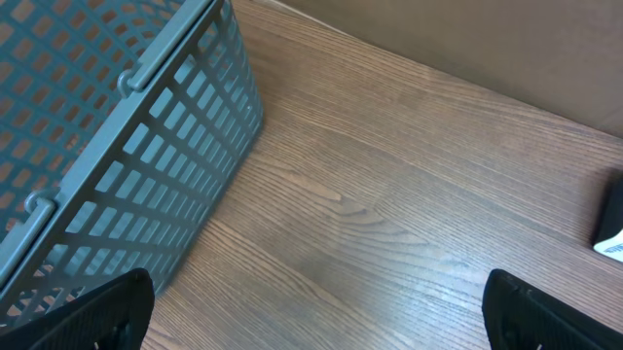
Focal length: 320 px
the surface at (402, 33) depth:
20.0 inches
range to the surface at (460, 278):
15.9 inches
real distance the surface at (409, 67) to the surface at (402, 33):
2.2 inches
distance the surface at (460, 278) to the surface at (89, 290):
16.3 inches
the surface at (221, 157) observed depth:
15.8 inches
the surface at (118, 158) depth estimate:
9.7 inches
depth to the surface at (409, 67):
20.3 inches
